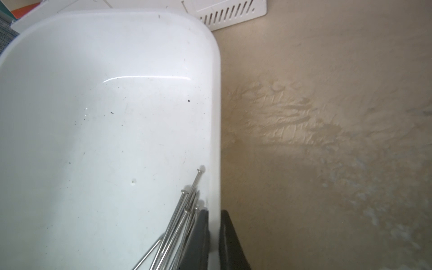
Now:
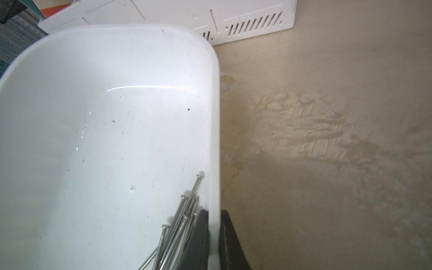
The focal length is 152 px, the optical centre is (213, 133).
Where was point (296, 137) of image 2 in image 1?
[268, 124]
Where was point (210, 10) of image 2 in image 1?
[182, 1]
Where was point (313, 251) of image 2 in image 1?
[281, 227]
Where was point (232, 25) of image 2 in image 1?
[206, 16]
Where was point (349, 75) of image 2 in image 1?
[317, 60]
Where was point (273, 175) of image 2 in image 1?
[247, 161]
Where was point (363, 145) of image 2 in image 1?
[327, 127]
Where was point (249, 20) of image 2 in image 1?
[222, 9]
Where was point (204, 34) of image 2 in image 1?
hidden
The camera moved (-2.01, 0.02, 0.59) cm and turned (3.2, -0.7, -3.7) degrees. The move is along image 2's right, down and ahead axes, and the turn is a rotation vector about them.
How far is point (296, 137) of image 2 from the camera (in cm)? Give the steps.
In image 1: (268, 124)
Lens distortion: small
Corrected for the turn = (268, 124) rotated by (-3.2, 0.7, 3.7) degrees = (270, 136)
Shift in x = 270 - 296 = -26 px
Pixels from centre = 270 - 213 = 57 px
Depth = (focal length * move right - pixels from centre * move ahead) / shift = (152 * (-2.01) - 57 * 0.59) / (-26) = (-305.52 - 33.63) / (-26) = -339.15 / (-26) = 13.0 cm
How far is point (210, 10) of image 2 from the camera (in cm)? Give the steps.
In image 1: (182, 1)
Lens distortion: small, but non-square pixels can throw off triangulation
Estimated depth: about 16.1 cm
